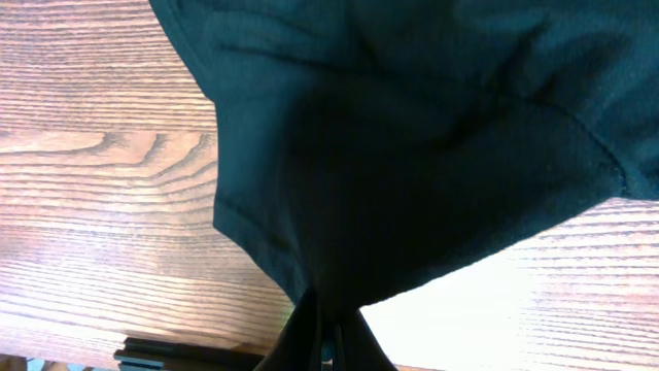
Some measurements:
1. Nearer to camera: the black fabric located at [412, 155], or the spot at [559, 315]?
black fabric located at [412, 155]
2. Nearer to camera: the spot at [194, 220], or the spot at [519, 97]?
spot at [519, 97]
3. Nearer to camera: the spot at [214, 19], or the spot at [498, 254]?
spot at [214, 19]
